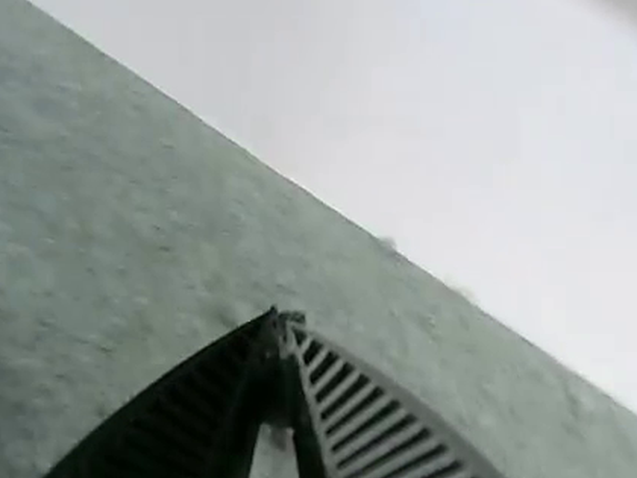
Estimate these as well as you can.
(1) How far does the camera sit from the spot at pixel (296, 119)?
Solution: As far as I can tell, the spot at pixel (296, 119) is 0.465m from the camera.
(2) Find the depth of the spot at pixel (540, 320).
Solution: The image puts the spot at pixel (540, 320) at a depth of 0.476m.
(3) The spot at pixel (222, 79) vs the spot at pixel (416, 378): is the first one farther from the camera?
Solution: yep
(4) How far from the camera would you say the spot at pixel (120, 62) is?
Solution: From the lens, the spot at pixel (120, 62) is about 0.482m away.
